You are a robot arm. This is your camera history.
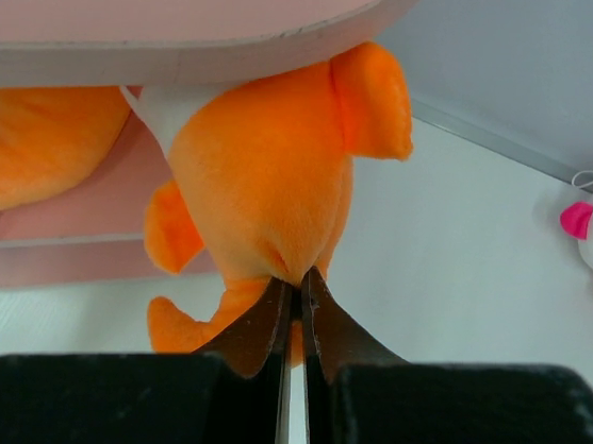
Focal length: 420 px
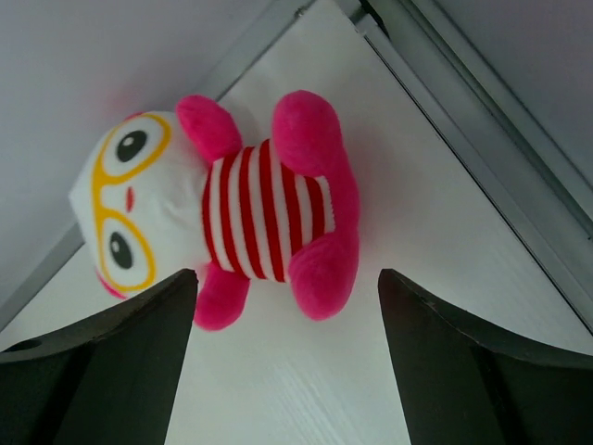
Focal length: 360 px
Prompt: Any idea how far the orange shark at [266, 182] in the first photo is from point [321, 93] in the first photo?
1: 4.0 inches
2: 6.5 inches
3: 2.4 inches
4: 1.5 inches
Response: 4

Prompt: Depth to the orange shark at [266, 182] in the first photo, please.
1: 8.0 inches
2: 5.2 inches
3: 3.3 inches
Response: 2

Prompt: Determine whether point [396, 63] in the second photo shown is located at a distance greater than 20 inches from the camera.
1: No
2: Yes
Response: 1

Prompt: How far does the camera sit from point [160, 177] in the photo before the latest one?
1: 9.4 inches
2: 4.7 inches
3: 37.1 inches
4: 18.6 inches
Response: 1

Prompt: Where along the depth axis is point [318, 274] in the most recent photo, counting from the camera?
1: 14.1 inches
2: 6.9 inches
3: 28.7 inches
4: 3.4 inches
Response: 2

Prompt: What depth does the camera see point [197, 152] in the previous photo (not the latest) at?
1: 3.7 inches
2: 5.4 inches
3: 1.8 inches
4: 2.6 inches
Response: 2

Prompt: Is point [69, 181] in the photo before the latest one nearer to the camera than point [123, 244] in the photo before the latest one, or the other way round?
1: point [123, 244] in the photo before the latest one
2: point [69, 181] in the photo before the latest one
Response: 2

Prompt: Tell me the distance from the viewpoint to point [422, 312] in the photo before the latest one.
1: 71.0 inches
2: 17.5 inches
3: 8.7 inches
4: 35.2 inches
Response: 2

